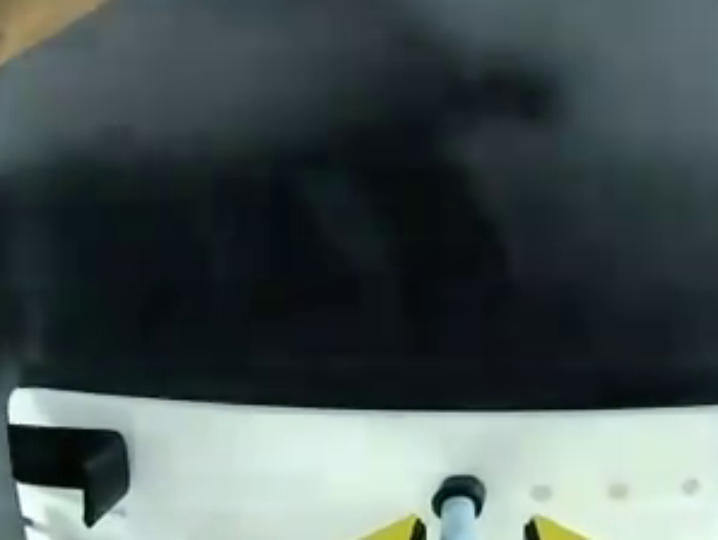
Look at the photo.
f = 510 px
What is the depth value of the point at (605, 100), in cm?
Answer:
approx. 13.0 centimetres
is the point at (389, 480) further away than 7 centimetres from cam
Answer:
yes
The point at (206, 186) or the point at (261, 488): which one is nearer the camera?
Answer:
the point at (261, 488)
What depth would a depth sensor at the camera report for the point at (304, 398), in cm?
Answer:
approx. 14.5 centimetres
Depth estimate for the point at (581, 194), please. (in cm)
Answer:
approx. 12.8 centimetres
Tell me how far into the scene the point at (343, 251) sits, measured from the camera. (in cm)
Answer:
approx. 14.8 centimetres
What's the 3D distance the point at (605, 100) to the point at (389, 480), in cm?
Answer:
approx. 12.3 centimetres
